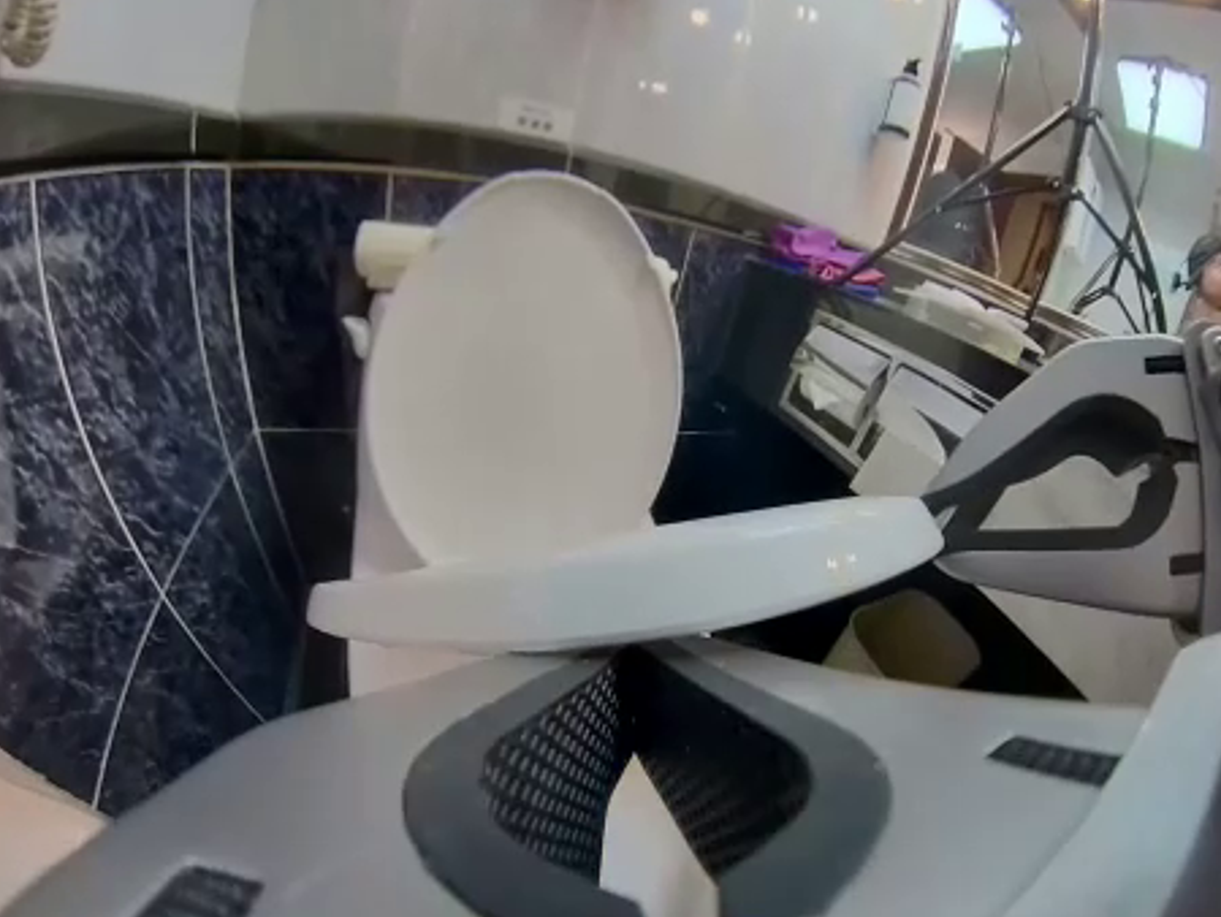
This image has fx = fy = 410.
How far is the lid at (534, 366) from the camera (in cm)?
44.8
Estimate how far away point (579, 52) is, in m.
0.444
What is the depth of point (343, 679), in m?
0.625
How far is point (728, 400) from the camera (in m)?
0.857
